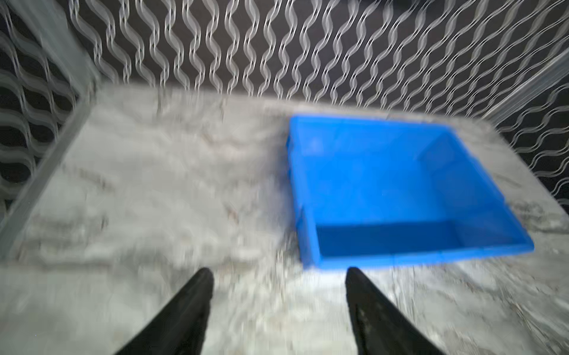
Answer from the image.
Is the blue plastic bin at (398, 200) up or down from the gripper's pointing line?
down
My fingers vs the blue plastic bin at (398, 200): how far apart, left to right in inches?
9.9 in right
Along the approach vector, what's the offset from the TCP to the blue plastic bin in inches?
about 10.9 in
